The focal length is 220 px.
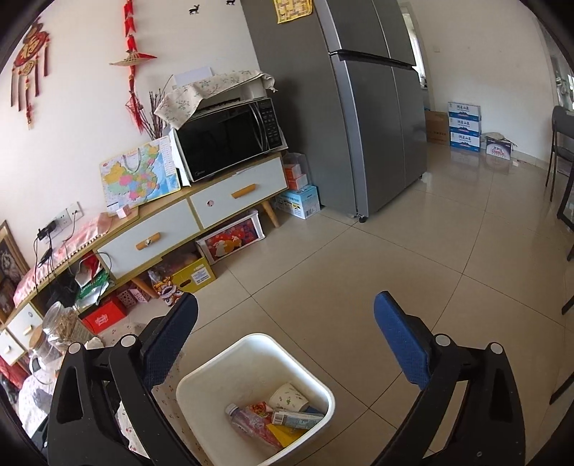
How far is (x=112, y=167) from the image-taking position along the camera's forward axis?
2.642 feet

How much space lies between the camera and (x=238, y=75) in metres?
0.714

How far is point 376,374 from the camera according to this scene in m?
0.475

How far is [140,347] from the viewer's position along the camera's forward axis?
0.198 feet

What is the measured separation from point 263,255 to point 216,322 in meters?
0.403

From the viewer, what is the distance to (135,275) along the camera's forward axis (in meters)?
0.806

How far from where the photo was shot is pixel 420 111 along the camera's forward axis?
1.110 meters

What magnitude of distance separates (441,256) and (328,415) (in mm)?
789

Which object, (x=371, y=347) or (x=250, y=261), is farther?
(x=250, y=261)

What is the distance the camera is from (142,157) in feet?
2.808

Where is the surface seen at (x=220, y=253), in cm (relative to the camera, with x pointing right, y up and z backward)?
(-33.7, -10.1, -108.2)

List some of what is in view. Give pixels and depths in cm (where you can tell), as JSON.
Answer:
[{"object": "small carton", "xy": [297, 419], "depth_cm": 35.1}, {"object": "white bin", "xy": [201, 376], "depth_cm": 33.2}, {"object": "plastic bottle", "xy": [248, 422]}, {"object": "paper cup", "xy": [288, 396], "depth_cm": 43.6}]

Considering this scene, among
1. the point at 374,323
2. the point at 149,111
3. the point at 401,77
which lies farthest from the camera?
the point at 401,77

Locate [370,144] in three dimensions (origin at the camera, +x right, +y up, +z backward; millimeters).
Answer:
(371, 398, -879)

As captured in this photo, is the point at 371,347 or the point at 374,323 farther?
the point at 374,323

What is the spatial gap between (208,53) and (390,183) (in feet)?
4.097

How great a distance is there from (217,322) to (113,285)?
1.703 ft

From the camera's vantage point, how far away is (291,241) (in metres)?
1.099
